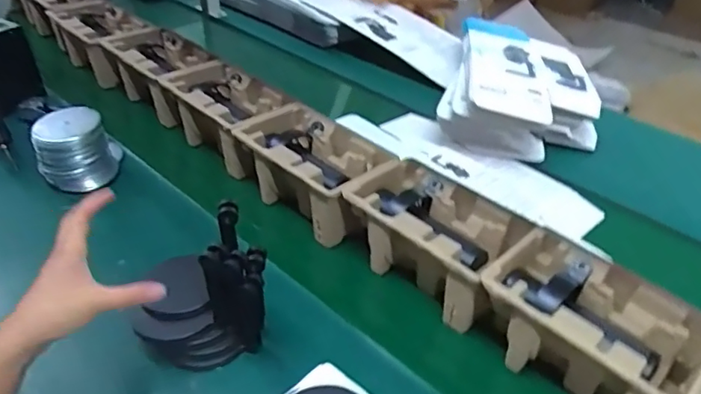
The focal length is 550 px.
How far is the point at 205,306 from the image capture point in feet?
2.046

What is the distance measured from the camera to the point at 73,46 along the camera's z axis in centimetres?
117.6

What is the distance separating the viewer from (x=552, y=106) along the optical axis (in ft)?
3.268

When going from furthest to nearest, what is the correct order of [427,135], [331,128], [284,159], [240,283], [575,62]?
[575,62]
[427,135]
[331,128]
[284,159]
[240,283]

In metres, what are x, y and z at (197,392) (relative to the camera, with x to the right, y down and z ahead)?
(-0.161, 0.207, 0.583)

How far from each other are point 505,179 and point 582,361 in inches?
16.21

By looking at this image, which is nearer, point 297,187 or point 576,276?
point 576,276

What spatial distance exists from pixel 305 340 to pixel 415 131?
0.526 metres

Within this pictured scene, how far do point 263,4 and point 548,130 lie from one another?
2.752 feet

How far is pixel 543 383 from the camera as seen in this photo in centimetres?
60.4

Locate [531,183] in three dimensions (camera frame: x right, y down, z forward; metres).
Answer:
(0.310, -0.023, 0.922)

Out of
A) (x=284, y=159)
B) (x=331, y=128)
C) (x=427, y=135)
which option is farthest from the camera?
(x=427, y=135)

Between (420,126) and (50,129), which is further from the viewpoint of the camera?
(420,126)

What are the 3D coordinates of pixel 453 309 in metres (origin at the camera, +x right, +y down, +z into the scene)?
(0.123, 0.135, 0.647)

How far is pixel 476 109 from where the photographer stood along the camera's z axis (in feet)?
3.214

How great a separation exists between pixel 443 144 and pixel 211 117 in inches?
16.41

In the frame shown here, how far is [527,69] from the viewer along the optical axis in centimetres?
108.7

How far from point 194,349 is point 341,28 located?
0.938 m

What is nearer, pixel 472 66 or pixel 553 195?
pixel 553 195

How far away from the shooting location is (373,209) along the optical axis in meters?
0.680

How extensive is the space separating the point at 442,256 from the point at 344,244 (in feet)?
0.647

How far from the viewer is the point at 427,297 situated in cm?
70.4

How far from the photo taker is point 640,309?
59.6 centimetres
